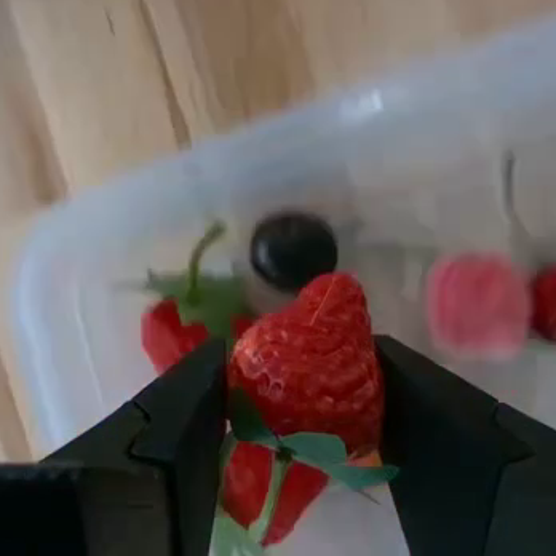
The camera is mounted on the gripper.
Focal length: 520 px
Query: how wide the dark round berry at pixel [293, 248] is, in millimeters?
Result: roughly 27 mm
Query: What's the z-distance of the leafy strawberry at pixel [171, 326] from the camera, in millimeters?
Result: roughly 157 mm
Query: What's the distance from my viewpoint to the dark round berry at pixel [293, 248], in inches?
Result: roughly 6.2 in
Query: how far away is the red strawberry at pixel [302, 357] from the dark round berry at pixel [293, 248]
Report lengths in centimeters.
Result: roughly 7.1 cm
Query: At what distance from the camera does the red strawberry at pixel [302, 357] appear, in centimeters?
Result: roughly 9.0 cm
